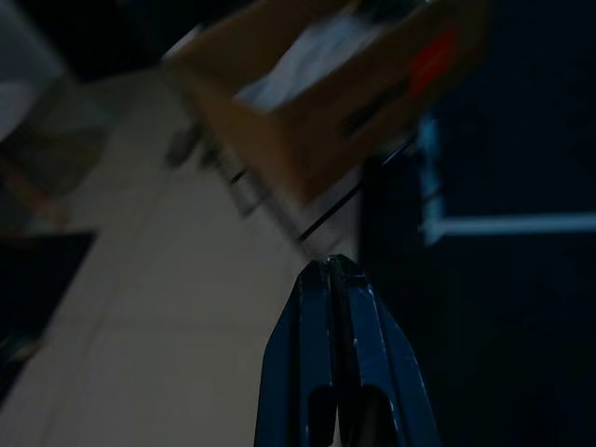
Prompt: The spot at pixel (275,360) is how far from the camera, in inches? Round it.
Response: 3 in

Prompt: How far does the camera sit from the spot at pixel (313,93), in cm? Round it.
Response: 45 cm

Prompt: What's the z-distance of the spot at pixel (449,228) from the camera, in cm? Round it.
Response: 90 cm

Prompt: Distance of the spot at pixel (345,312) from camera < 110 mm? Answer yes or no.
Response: yes

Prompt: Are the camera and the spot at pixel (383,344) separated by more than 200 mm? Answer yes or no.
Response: no

